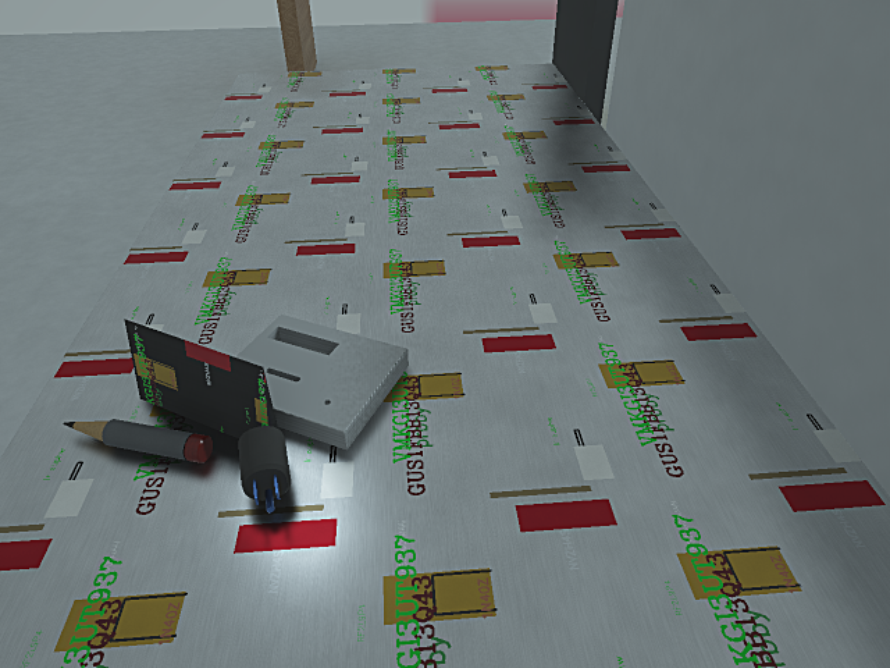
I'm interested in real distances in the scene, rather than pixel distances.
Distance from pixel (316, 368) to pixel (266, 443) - 94 mm
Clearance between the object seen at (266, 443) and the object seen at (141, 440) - 27 mm
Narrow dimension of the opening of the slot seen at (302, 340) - 16 mm
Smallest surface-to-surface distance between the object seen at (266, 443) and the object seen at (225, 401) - 6 mm
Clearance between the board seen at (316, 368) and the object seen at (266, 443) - 20 mm
